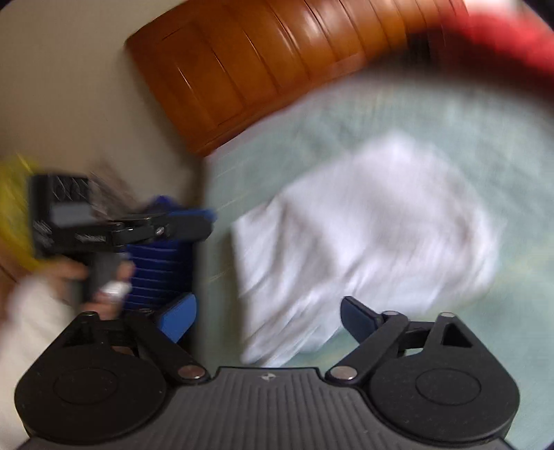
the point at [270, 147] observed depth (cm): 56.1
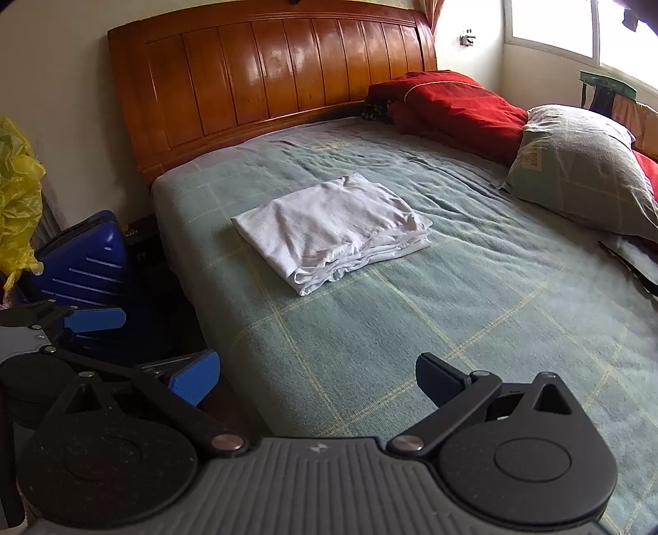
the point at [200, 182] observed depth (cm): 69.4
